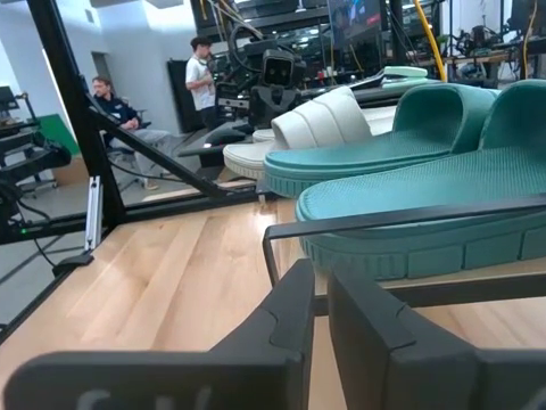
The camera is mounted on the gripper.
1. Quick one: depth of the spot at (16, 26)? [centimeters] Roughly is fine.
472 cm.
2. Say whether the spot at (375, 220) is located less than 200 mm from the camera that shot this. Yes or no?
Yes.
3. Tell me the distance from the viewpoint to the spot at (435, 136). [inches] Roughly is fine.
10 in.
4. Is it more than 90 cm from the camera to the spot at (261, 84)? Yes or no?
No.
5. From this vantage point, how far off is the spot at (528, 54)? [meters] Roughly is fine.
4.25 m.
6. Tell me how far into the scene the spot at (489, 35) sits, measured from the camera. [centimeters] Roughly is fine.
464 cm.
